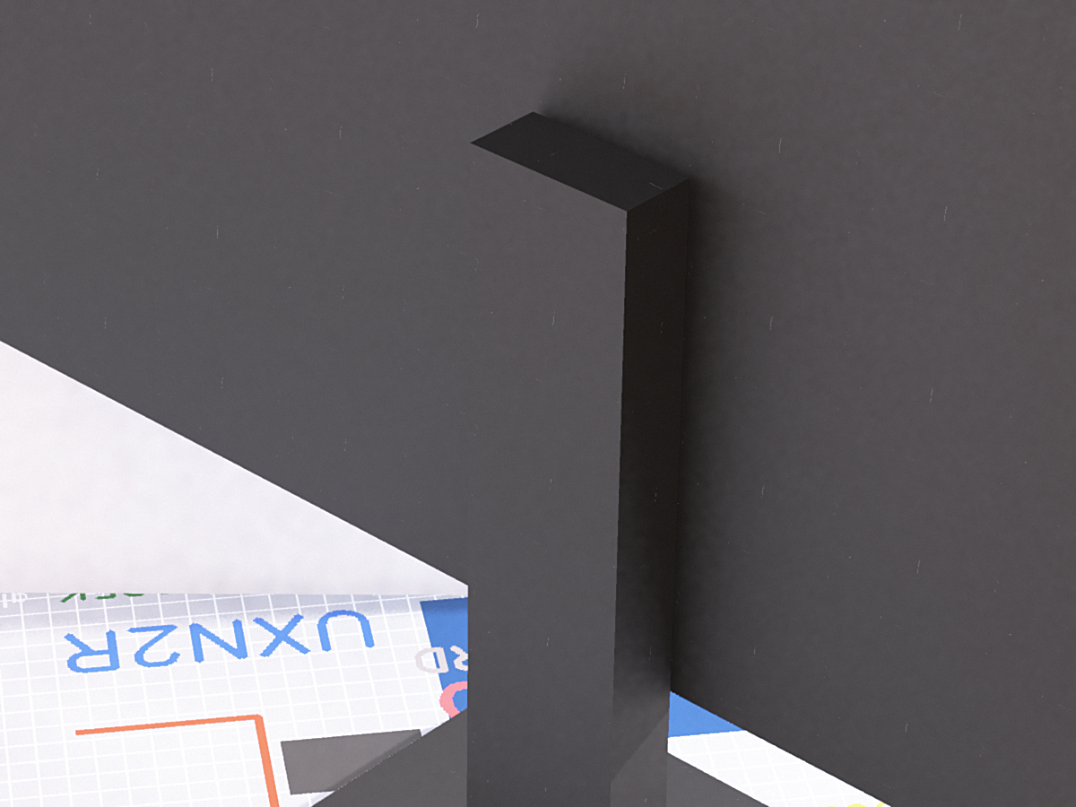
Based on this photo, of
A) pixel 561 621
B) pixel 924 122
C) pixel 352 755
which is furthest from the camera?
pixel 352 755

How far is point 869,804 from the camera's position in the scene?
1264 millimetres

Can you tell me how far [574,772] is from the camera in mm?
1120

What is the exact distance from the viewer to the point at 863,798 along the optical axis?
1.267 meters

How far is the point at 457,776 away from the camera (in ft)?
4.125

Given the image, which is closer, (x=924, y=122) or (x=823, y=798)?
(x=924, y=122)

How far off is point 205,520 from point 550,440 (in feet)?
0.981

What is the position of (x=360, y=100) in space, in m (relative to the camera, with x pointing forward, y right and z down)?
(1.112, -0.050, -0.085)

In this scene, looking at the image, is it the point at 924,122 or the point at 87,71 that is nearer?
the point at 924,122

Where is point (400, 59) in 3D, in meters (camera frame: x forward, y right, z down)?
(1.094, -0.038, -0.095)

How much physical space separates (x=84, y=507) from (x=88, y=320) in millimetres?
117

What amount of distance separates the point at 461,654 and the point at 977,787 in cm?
31.8

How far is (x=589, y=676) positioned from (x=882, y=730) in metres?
0.086

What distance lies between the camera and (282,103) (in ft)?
3.727

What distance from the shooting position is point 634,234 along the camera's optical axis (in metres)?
1.022

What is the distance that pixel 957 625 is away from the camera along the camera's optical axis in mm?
1030

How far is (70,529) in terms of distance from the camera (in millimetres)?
1347

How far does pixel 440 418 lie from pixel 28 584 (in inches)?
10.53

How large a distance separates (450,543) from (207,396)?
10.3 cm

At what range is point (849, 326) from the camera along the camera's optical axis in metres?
1.015

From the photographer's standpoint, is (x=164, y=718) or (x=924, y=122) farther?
(x=164, y=718)

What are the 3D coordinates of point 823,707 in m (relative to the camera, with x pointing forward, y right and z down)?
(1.078, 0.078, 0.083)

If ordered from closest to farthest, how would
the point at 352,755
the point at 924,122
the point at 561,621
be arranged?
the point at 924,122 → the point at 561,621 → the point at 352,755
